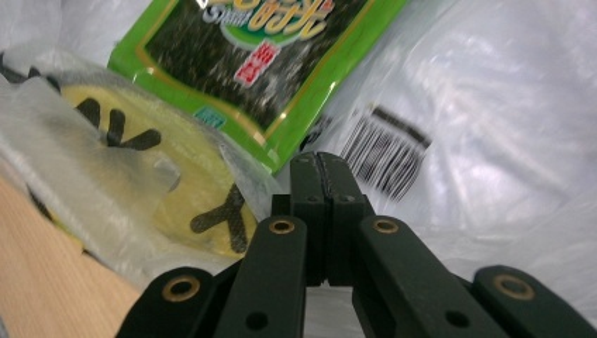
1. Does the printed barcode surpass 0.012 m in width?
Yes.
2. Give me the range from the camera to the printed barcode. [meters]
0.117 m.
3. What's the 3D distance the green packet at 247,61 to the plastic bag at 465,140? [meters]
0.092 m.
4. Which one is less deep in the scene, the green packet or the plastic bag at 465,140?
The plastic bag.
